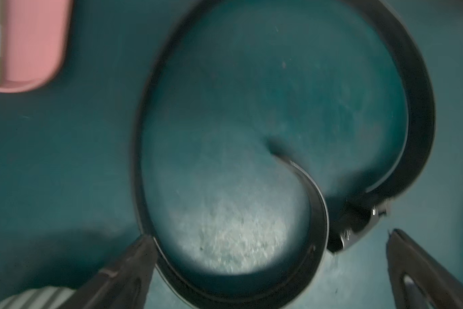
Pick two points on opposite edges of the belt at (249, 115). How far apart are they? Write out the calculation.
Actual span ≈ 25.3 cm
Opposite edges: (171, 32), (362, 235)
Apparent span = √((362 - 171)² + (235 - 32)²) = 279 px
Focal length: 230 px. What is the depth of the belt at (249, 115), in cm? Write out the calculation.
Depth = focal length · actual span / apparent span = 230 · 25.3 / 279 = 20.9 cm
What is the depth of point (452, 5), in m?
0.320
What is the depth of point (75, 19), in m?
0.196
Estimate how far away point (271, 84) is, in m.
0.242
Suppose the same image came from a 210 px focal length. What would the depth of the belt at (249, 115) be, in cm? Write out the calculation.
Depth = focal length · actual span / apparent span = 210 · 25.3 / 279 = 19.0 cm
